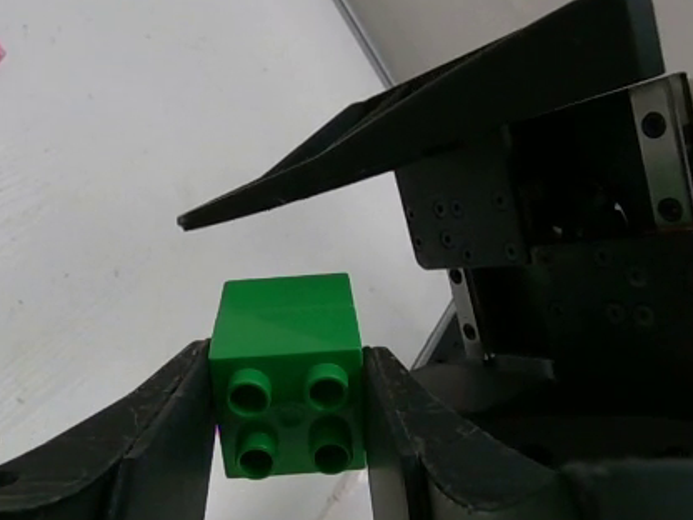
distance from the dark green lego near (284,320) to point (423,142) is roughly 0.056 meters
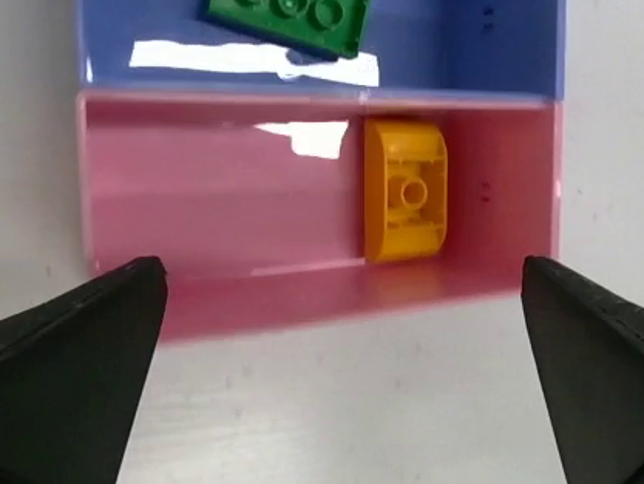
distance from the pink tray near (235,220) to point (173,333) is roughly 0.075 meters
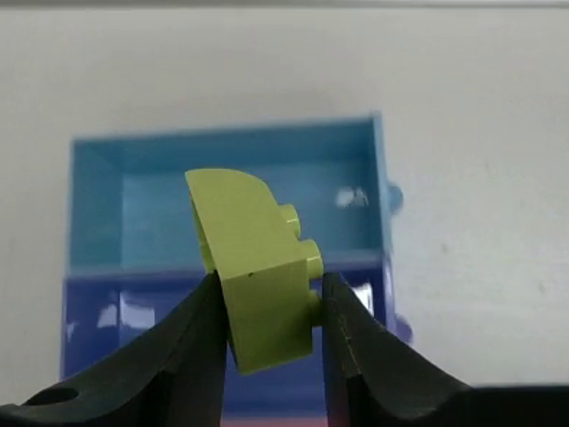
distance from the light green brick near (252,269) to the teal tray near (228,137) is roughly 0.199 meters
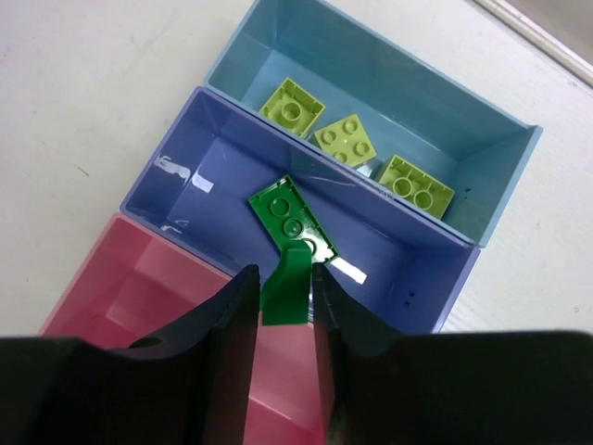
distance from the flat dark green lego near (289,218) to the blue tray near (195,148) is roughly 0.073 meters
